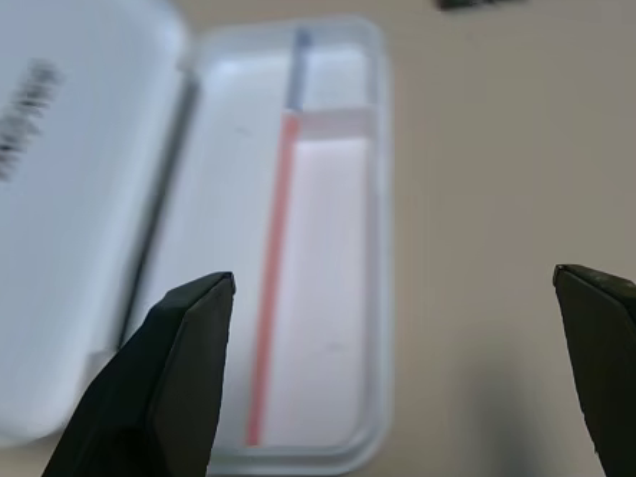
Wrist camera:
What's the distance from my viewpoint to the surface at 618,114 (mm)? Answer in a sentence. Looking through the camera, the surface at 618,114 is about 228 mm away.
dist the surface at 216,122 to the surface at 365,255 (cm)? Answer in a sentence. The surface at 216,122 and the surface at 365,255 are 10.1 cm apart.
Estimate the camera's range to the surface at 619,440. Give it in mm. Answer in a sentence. Along the camera's viewing axis, the surface at 619,440 is 88 mm out.
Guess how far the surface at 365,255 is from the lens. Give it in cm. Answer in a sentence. From the lens, the surface at 365,255 is about 19.6 cm away.
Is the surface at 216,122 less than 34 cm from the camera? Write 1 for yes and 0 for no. 1
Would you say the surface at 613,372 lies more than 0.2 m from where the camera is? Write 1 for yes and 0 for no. 0
